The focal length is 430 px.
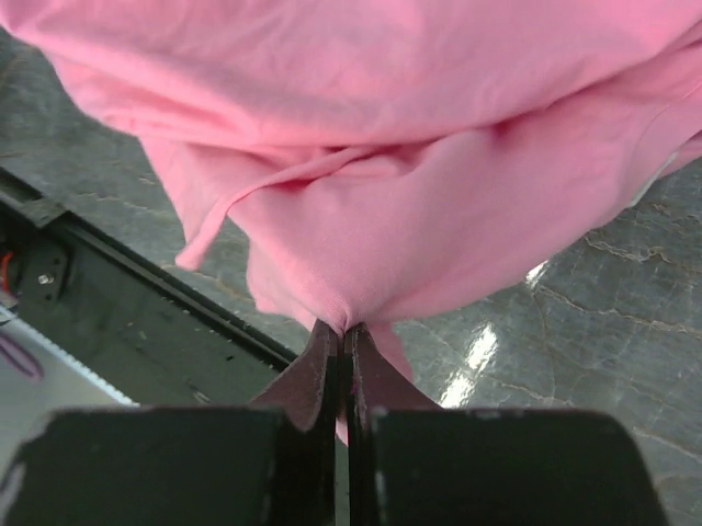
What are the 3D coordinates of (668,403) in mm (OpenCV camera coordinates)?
(197, 87, 262)

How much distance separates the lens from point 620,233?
0.254m

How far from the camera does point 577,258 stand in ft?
0.866

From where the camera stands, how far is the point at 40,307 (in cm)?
42.6

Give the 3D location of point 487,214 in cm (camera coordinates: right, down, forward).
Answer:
(5.5, -2.0, 17.0)

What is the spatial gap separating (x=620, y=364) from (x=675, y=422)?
1.87 inches

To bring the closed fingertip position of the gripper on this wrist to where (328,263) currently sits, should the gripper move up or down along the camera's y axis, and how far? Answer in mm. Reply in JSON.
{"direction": "up", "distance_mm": 21}

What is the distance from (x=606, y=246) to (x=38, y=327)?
1.681ft

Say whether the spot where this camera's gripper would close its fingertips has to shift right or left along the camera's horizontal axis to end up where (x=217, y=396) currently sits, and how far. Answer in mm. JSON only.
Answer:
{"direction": "left", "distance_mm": 113}

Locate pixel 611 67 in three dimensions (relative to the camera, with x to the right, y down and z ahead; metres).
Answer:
(0.111, -0.083, 0.179)

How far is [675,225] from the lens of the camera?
244 mm

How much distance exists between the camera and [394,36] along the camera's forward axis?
189mm

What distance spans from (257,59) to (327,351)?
154 millimetres

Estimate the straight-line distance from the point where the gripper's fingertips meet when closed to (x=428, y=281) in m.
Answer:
0.034

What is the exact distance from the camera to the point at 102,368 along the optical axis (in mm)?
416

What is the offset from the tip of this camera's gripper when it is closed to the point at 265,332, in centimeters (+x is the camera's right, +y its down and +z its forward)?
(-6.6, 3.5, 20.1)

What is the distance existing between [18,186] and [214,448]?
1.656 feet

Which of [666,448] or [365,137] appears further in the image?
[666,448]

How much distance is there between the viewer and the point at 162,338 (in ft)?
1.257

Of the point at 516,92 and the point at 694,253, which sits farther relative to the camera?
the point at 694,253

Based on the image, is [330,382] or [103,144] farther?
[103,144]

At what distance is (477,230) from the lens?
0.546 feet

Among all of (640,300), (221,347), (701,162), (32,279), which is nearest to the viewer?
(701,162)

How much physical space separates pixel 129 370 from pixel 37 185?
0.198m

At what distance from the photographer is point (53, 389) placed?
449mm

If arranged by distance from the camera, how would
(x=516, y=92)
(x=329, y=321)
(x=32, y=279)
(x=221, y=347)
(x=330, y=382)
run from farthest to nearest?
(x=32, y=279) → (x=221, y=347) → (x=516, y=92) → (x=329, y=321) → (x=330, y=382)

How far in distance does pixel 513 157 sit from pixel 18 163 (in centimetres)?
45.2
